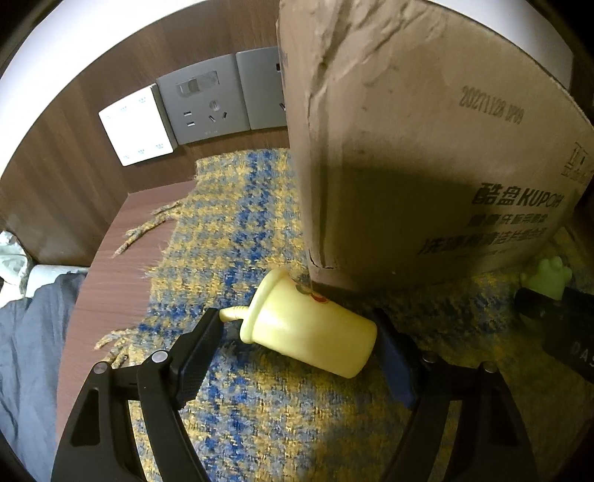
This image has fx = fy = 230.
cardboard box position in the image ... [426, 167]
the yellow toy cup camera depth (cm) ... 8.4
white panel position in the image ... [137, 129]
